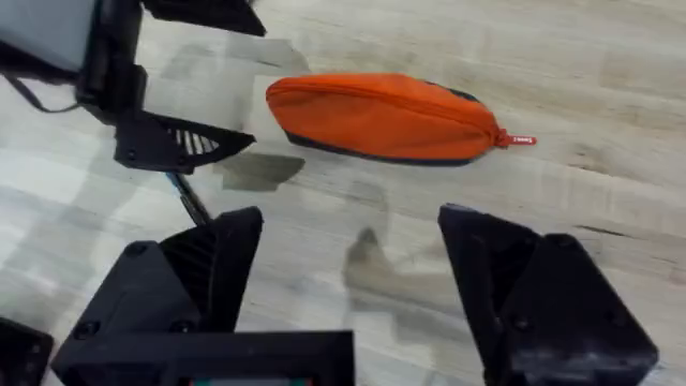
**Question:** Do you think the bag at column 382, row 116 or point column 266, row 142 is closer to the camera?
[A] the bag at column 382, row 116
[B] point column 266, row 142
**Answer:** A

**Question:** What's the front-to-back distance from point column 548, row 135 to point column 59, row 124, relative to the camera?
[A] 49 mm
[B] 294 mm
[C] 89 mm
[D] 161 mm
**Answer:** C

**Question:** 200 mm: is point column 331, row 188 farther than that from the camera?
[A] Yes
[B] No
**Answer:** A

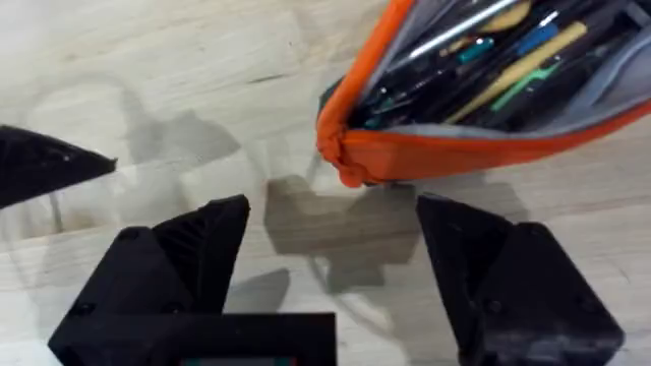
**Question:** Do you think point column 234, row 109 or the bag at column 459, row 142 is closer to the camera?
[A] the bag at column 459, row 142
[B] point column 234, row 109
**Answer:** A

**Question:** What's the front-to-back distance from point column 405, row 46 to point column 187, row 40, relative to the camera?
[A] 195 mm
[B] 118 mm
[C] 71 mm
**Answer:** C

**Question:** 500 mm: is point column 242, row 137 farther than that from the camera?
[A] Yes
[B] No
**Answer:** B

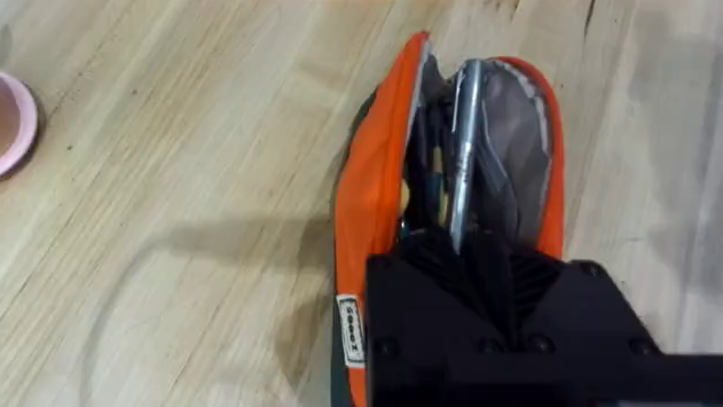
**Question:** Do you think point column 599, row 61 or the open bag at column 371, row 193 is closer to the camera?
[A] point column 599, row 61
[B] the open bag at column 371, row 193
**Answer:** B

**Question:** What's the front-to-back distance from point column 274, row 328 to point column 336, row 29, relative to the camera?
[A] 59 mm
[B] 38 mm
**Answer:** A

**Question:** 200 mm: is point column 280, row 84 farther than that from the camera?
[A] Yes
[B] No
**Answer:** A

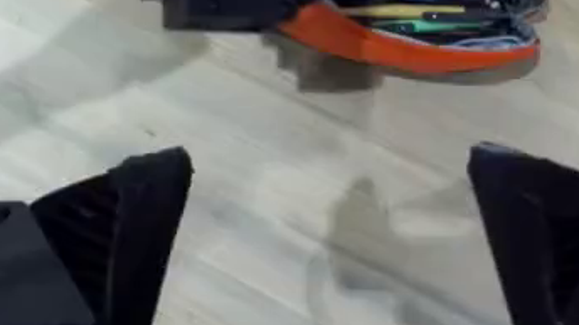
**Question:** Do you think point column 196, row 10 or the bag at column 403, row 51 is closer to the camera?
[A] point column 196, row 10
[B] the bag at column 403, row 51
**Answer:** A

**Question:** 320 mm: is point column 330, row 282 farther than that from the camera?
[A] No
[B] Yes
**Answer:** B

